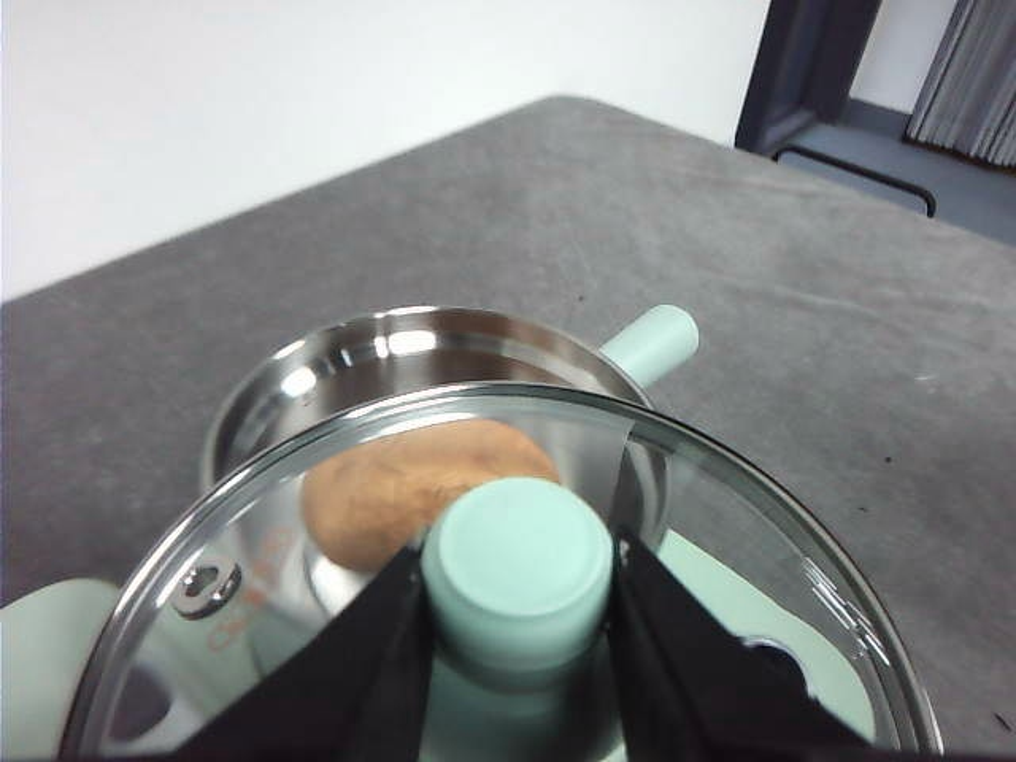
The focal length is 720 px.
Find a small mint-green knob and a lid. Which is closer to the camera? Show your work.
Small mint-green knob: pixel (516, 554), depth ≈ 10.8 cm
Lid: pixel (242, 583), depth ≈ 16.9 cm
Compare the depths: 10.8 < 16.9
Closer: small mint-green knob
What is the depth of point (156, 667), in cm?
15.1
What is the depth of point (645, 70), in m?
1.038
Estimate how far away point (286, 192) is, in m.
0.651
